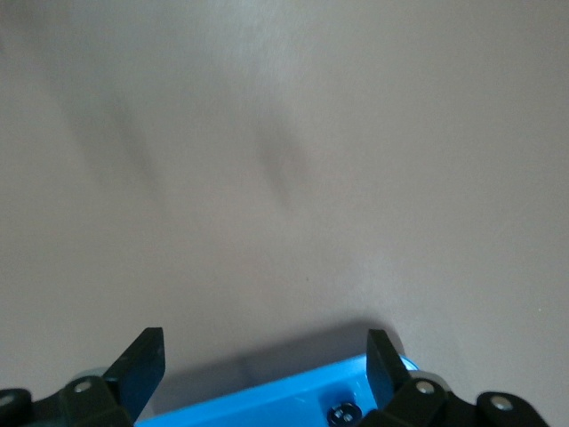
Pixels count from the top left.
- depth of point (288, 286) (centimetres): 28.2
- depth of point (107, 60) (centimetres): 25.6
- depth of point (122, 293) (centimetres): 28.2
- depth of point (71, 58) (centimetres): 25.6
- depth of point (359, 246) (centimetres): 27.7
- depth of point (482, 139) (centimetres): 26.5
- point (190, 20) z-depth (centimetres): 25.2
